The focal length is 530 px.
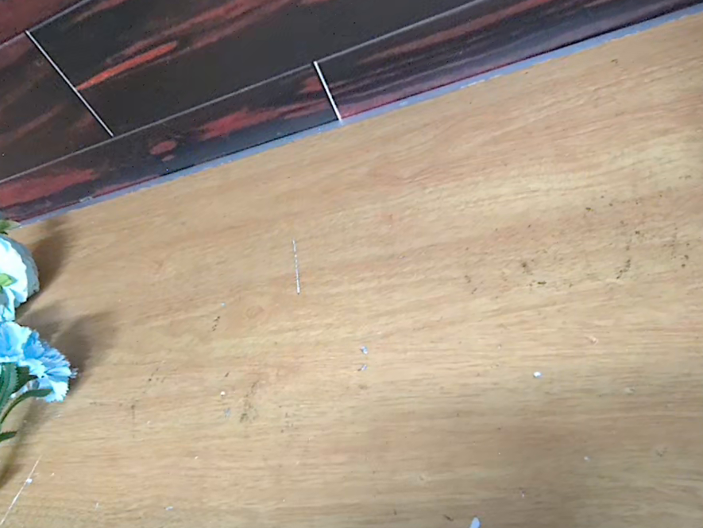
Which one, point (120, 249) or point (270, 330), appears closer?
point (270, 330)

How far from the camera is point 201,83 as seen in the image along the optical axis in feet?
1.572

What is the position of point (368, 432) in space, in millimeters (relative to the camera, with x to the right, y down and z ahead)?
(8, 81, 269)

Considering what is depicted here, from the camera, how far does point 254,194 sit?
446 mm

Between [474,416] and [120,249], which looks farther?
[120,249]

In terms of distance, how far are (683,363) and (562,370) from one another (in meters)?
0.047

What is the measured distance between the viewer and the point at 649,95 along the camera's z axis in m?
0.353

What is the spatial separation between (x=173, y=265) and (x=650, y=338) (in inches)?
13.01

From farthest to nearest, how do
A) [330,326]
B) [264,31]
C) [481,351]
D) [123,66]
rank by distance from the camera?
[123,66]
[264,31]
[330,326]
[481,351]

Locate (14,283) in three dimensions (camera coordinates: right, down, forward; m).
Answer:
(-0.308, 0.017, 0.459)

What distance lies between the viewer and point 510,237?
31.8cm

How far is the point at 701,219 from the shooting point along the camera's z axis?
283 mm

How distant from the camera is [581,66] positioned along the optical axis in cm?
39.3

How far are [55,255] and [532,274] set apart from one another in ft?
1.476

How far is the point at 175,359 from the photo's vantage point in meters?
0.354

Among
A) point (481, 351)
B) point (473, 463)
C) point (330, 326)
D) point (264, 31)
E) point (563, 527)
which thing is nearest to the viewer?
point (563, 527)

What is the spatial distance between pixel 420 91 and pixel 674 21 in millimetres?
176

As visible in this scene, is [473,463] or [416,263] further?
[416,263]

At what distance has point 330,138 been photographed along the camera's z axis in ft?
1.491

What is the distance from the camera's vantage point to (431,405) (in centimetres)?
26.6

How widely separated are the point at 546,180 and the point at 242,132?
0.290 metres

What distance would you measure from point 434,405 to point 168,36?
36.3 cm

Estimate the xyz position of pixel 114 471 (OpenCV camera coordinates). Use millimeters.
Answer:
(-147, 120, 310)
